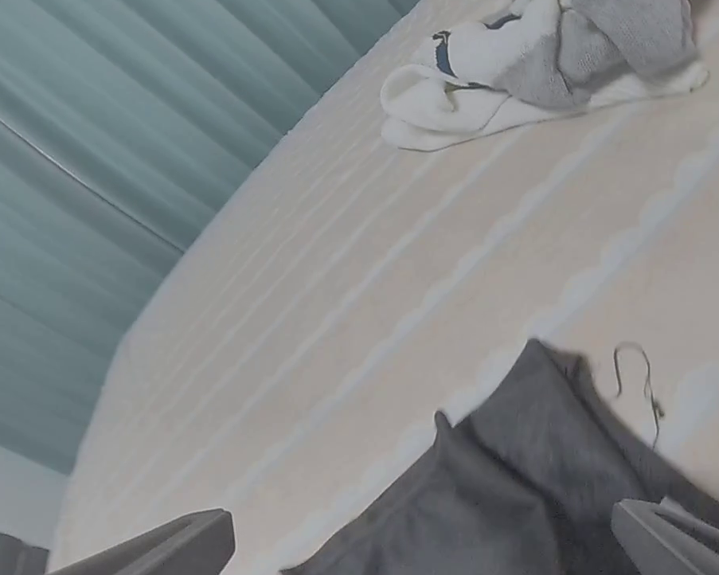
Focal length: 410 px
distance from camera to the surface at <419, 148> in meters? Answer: 0.391 meters.
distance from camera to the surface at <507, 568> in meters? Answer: 0.118 meters.
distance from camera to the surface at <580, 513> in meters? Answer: 0.114 meters.
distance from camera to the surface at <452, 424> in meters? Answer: 0.185 meters.
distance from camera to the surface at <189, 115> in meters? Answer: 1.347 meters.
